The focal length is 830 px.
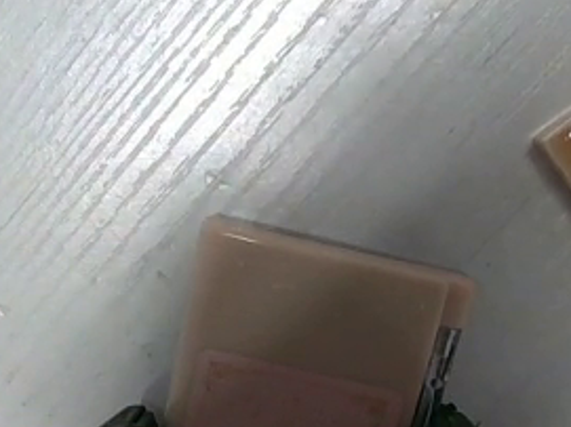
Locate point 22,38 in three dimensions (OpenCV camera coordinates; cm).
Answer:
(-4.3, -2.8, 14.2)

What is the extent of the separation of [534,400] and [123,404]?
0.244 ft

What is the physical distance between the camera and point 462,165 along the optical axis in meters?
0.139

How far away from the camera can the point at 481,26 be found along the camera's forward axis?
0.136m

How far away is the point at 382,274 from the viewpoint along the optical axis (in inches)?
5.25

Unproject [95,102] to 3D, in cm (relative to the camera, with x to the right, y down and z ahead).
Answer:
(-3.1, -1.8, 14.2)

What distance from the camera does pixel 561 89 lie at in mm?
136

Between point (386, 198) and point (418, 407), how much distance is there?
0.116 ft

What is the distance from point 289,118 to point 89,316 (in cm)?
5.0

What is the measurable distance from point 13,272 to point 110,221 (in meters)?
0.020

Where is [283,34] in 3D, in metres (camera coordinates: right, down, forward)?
(0.000, -0.028, 0.138)

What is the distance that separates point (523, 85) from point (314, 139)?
3.5 centimetres

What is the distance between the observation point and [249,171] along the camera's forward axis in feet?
0.464

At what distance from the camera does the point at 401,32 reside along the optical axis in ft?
0.448

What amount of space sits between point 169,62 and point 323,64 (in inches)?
0.99

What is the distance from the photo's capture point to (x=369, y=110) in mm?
139

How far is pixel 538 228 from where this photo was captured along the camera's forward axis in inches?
5.47

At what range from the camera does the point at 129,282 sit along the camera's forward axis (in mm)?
146
